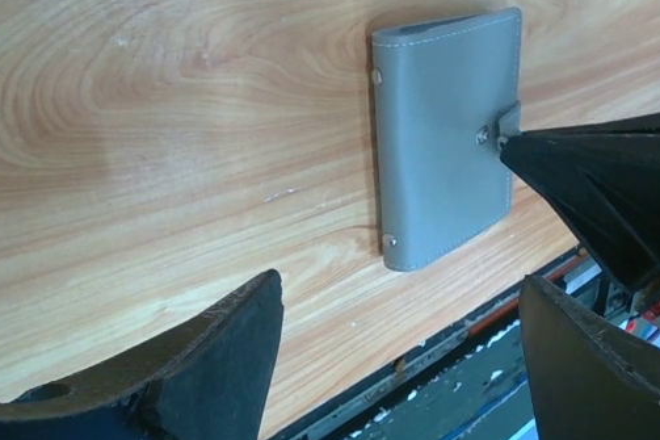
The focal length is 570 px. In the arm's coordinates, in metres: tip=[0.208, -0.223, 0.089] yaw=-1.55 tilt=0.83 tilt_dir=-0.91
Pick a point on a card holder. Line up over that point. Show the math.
Card holder: pixel (446, 62)
Where the gripper would land: (247, 192)
Offset right in the picture ≈ 0.084 m
Offset up in the picture ≈ 0.040 m
Picture right, in the arm's axes = (cos(yaw), sin(yaw)) = (cos(-1.55), sin(-1.55)) = (0.021, -1.000)
Picture up, in the arm's axes = (-sin(yaw), cos(yaw)) = (1.000, 0.021)
Move = offset right · picture right + offset up · picture up = 0.084 · (0.021, -1.000) + 0.040 · (1.000, 0.021) = (0.042, -0.083) m
Target = tip + move = (0.208, -0.223) + (0.042, -0.083) = (0.250, -0.306) m
Length of the move = √(0.042² + (-0.083)²) = 0.093 m
Lined up to begin with (within 0.02 m)? 0.093 ≥ 0.02, so no
